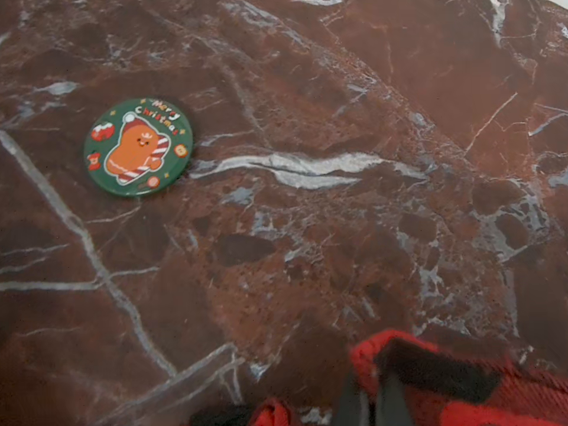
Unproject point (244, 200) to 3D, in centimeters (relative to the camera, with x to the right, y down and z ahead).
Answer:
(-1.8, -0.7, 21.3)

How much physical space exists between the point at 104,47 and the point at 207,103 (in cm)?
6.5

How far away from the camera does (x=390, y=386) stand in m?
0.086

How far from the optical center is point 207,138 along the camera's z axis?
0.730 feet

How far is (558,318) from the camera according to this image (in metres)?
0.188

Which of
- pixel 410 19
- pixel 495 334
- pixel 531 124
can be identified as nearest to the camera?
pixel 495 334

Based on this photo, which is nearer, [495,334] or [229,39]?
[495,334]

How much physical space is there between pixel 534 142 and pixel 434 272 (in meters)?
0.103

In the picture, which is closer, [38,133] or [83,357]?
[83,357]

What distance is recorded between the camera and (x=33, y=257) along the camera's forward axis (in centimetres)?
20.9

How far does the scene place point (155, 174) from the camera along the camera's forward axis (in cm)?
21.1

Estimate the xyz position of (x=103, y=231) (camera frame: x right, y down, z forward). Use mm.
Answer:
(-80, 6, 211)

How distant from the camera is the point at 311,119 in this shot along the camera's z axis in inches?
8.82

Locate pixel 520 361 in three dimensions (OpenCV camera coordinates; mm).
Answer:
(116, 69, 184)

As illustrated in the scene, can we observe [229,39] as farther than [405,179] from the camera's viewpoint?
Yes

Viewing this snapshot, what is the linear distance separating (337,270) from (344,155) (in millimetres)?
59

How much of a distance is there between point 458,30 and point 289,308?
0.196m

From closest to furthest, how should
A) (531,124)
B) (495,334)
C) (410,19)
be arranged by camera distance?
(495,334)
(531,124)
(410,19)

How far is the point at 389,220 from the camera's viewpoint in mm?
206

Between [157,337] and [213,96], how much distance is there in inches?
4.57

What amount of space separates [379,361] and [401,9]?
0.203 m

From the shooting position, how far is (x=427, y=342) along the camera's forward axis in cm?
19.0

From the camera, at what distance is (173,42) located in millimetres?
240
